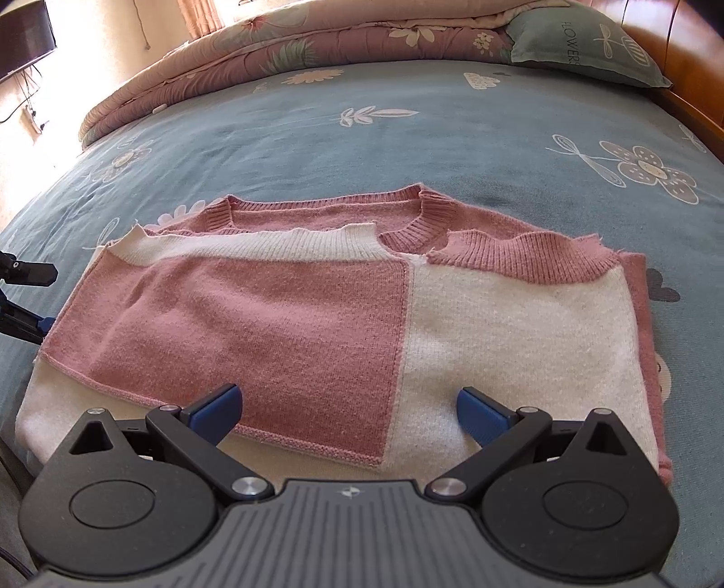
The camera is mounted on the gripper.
what is distance of the rolled floral quilt at 294,40 to the camera
Answer:
About 71.2 centimeters
Not the pixel distance, the real one: how far is the point at 195,330 from the point at 464,216?
Answer:
About 21.1 centimeters
Estimate depth: the point at 187,437.
Answer:
About 7.4 centimeters
distance camera the blue flowered bedspread at 407,149
Answer:
About 34.4 centimeters
Find the distance between the point at 406,261 and the camera.
Answer:
About 21.0 centimeters
